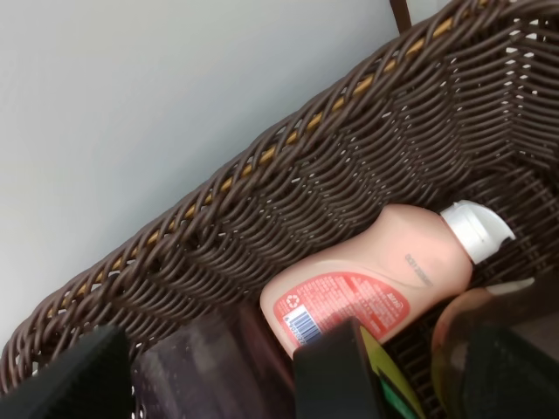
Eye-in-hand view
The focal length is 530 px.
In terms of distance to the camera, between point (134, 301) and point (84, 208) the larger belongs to point (84, 208).
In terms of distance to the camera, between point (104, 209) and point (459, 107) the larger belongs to point (104, 209).
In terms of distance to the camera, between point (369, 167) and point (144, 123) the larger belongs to point (144, 123).
